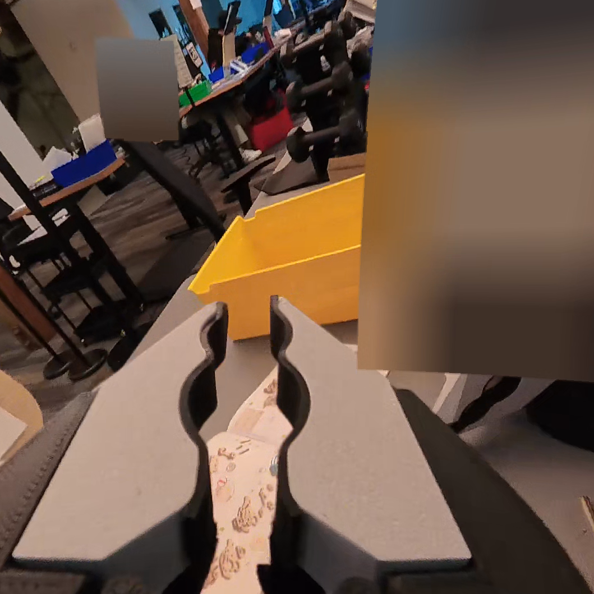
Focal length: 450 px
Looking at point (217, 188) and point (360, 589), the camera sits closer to point (360, 589).
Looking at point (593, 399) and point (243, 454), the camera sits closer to point (593, 399).
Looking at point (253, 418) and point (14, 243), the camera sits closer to point (253, 418).
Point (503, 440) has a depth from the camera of 0.360 metres.
